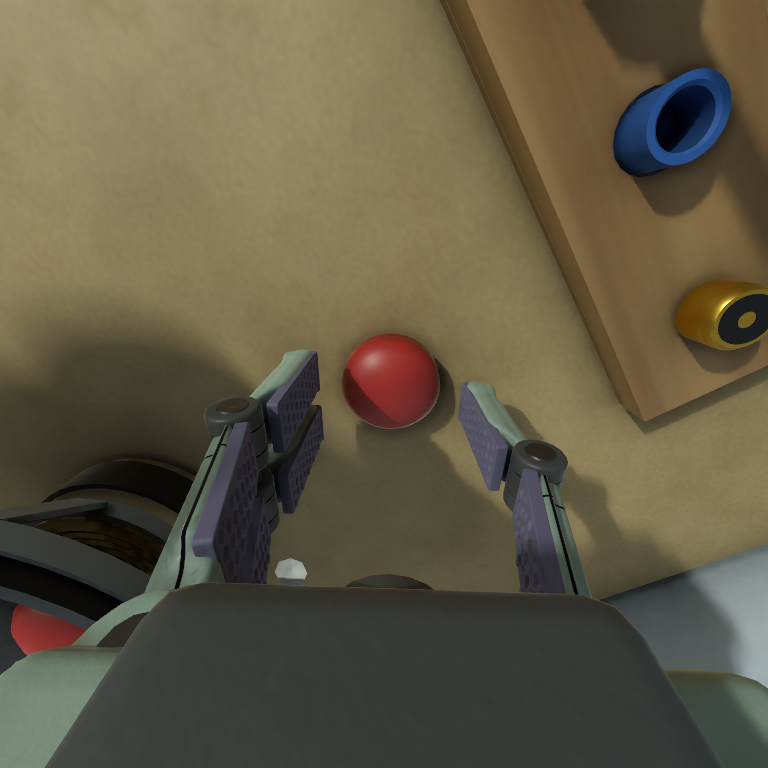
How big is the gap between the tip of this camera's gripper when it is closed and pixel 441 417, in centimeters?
5.3

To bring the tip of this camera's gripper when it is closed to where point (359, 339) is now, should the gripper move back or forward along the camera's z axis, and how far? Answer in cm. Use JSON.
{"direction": "forward", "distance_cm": 2.7}

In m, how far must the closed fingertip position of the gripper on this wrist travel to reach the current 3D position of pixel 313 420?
0.03

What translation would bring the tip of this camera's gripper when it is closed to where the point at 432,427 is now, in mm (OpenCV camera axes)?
(24, 11, 47)

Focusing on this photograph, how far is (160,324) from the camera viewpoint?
15.9 cm

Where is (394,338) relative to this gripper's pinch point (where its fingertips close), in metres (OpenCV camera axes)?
(0.003, -0.034, 0.018)

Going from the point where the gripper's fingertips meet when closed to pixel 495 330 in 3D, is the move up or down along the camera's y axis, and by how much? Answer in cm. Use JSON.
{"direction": "up", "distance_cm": 3.9}

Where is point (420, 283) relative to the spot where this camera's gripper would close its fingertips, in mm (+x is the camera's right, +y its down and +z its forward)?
(14, -59, 15)

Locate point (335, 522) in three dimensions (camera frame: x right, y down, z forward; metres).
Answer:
(-0.032, 0.090, 0.212)

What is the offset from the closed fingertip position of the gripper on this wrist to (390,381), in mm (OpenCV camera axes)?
(1, -15, 14)

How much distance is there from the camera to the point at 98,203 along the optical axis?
0.14m

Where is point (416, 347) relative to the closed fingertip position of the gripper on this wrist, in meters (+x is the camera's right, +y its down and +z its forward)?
(0.013, -0.030, 0.017)

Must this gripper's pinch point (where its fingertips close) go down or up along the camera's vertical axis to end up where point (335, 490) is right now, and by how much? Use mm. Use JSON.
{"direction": "down", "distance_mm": 52}

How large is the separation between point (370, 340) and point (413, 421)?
45mm

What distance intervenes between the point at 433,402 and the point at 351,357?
0.149 ft

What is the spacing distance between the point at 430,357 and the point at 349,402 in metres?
0.04

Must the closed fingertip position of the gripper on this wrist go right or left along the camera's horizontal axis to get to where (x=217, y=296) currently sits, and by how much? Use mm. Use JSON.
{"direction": "left", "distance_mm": 80}

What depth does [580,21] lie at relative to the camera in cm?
9.6

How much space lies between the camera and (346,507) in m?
0.21

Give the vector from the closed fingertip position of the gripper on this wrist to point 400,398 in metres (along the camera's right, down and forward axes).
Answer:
(0.005, -0.007, 0.017)
